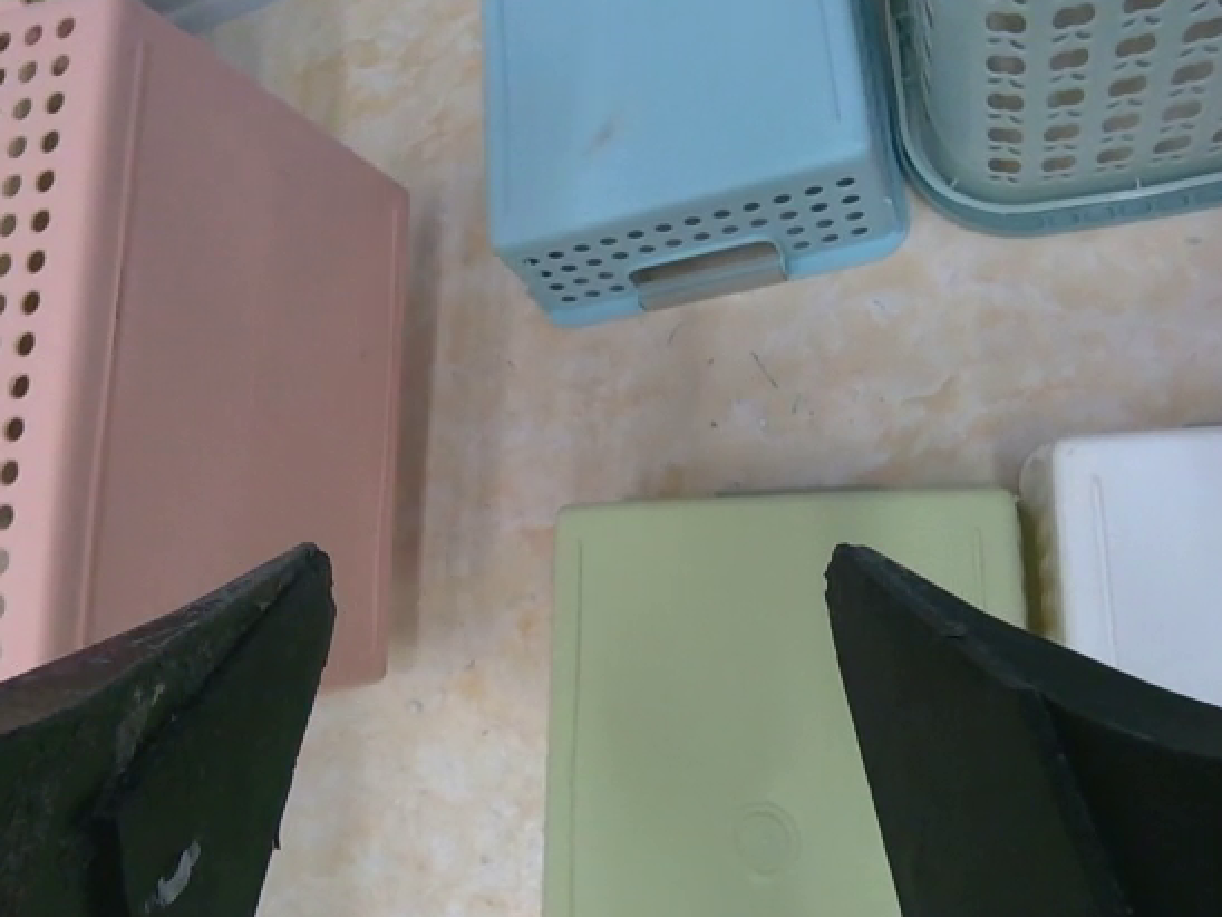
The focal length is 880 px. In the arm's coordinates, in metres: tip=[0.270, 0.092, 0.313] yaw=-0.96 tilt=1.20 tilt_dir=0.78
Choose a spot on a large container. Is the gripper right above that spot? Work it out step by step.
Large container: pixel (148, 300)
Spot straight below the gripper: (814, 642)
Gap right in the picture ≈ -0.204 m
Gap up in the picture ≈ 0.116 m
Picture right, in the arm's axes = (cos(yaw), sin(yaw)) = (cos(-0.96), sin(-0.96)) = (0.574, -0.819)
Picture up, in the arm's axes = (-sin(yaw), cos(yaw)) = (0.819, 0.574)
Move = gap right × picture right + gap up × picture up = -0.204 × (0.574, -0.819) + 0.116 × (0.819, 0.574) = (-0.022, 0.234) m
New position = tip + move = (0.270, 0.092) + (-0.022, 0.234) = (0.248, 0.326) m
Length of the move = √((-0.022)² + 0.234²) = 0.235 m
Lined up (within 0.02 m)? 0.235 ≥ 0.02, so no
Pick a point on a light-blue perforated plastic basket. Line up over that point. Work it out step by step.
Light-blue perforated plastic basket: pixel (687, 105)
Spot straight below the gripper: (814, 642)
Gap right in the picture ≈ -0.041 m
Gap up in the picture ≈ 0.248 m
Picture right, in the arm's axes = (cos(yaw), sin(yaw)) = (cos(-0.96), sin(-0.96)) = (0.574, -0.819)
Picture up, in the arm's axes = (-sin(yaw), cos(yaw)) = (0.819, 0.574)
Move = gap right × picture right + gap up × picture up = -0.041 × (0.574, -0.819) + 0.248 × (0.819, 0.574) = (0.180, 0.176) m
New position = tip + move = (0.270, 0.092) + (0.180, 0.176) = (0.450, 0.268) m
Length of the move = √(0.180² + 0.176²) = 0.252 m
Lined up to begin with (within 0.02 m)? 0.252 ≥ 0.02, so no
